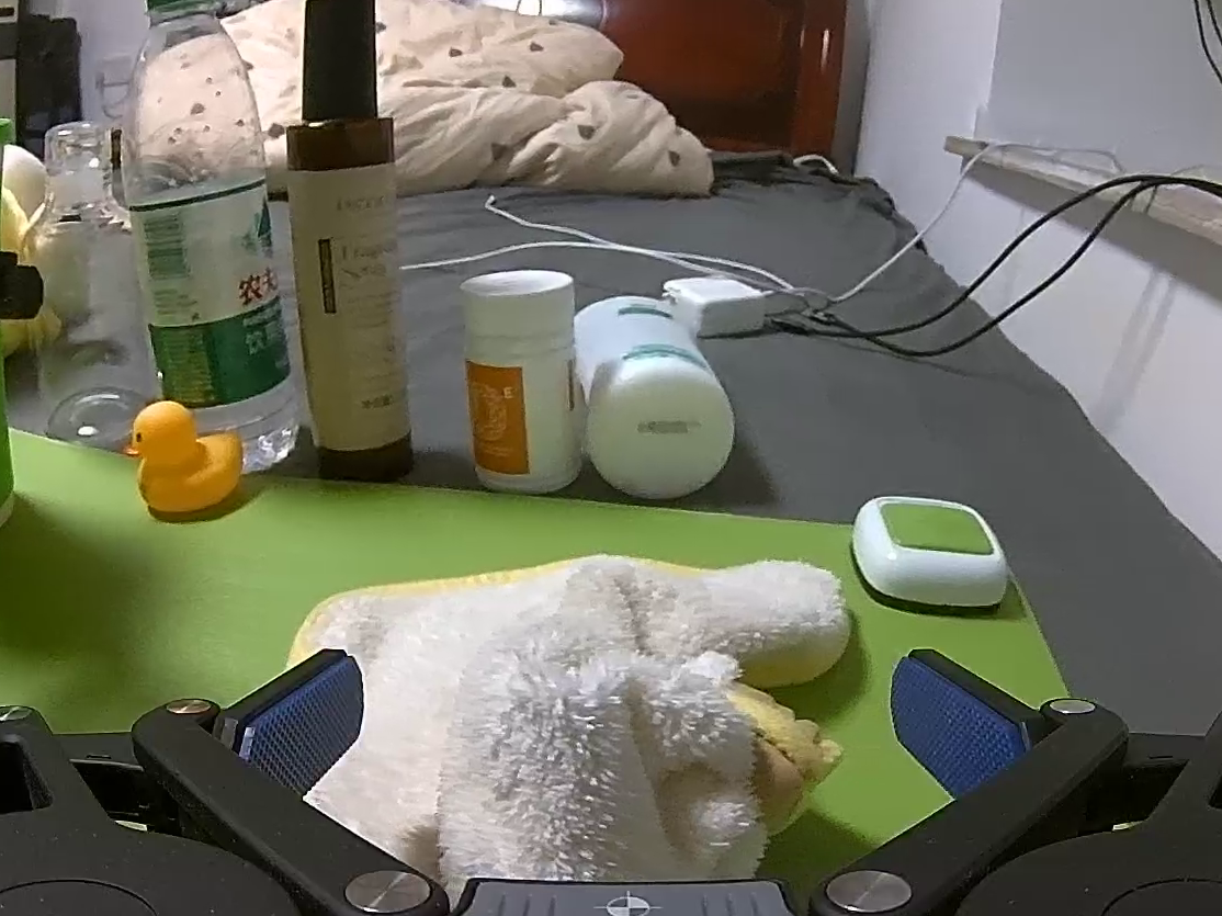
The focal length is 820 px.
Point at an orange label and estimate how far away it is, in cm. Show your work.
Position in the image: (497, 387)
Edge pixels: (494, 366), (503, 474)
Size in the image = √((503 − 494)² + (474 − 366)²) = 108 px
Physical size ≈ 4.2 cm
Depth = focal length × physical size / size in the image = 820 × 4.2 / 108 = 31.9 cm
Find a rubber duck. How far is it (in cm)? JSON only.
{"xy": [187, 476], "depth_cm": 28.3}
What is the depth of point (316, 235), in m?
0.283
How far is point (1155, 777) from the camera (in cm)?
7.5
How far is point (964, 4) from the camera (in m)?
0.871
